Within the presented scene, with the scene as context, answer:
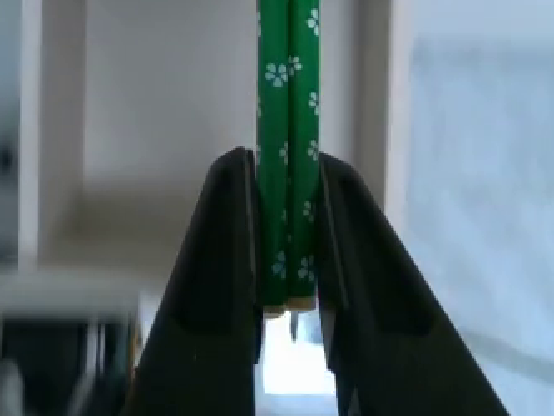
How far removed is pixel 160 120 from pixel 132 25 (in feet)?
0.352

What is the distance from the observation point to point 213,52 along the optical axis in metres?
0.583

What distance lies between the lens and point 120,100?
59.6cm

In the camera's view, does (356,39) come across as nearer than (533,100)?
Yes

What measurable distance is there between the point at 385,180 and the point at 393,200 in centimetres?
1.9

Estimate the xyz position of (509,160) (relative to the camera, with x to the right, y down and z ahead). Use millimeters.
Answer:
(430, -89, 1033)

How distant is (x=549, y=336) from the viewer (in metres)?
1.138

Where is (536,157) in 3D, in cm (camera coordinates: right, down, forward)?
(47.8, -9.5, 103.1)

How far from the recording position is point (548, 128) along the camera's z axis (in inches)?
40.10

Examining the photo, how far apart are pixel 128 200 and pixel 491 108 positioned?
701mm

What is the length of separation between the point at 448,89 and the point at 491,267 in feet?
1.187

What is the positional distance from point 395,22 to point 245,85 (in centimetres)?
18.6

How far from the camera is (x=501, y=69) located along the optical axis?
98.5 cm

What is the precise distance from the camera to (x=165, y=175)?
61.7cm

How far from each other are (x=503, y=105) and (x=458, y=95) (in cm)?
8.4

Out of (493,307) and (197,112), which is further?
(493,307)

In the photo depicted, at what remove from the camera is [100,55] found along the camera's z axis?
1.913 ft

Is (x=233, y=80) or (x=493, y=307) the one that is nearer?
(x=233, y=80)

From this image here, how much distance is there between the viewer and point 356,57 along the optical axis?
573 mm

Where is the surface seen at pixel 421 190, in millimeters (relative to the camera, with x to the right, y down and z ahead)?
(271, -34, 1045)

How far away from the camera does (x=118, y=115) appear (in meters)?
0.600
